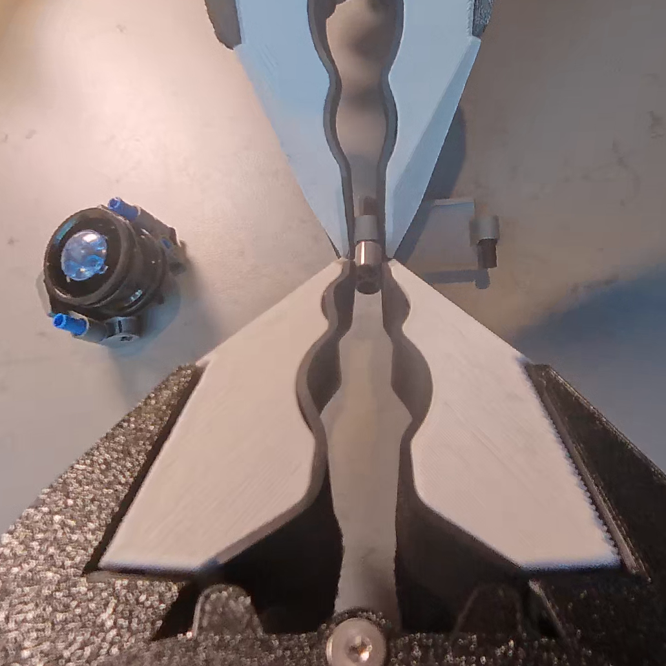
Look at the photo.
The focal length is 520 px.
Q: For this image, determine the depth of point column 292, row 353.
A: Approx. 4.0 inches
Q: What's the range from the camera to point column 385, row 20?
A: Approx. 8.7 inches
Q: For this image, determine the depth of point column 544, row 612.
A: Approx. 2.3 inches
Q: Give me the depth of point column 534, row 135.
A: Approx. 7.4 inches
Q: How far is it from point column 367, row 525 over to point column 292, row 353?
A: Approx. 3.0 inches
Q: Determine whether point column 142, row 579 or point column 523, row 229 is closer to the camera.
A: Point column 142, row 579
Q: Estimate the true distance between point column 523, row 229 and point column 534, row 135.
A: Approx. 1.6 inches
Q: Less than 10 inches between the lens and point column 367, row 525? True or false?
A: True
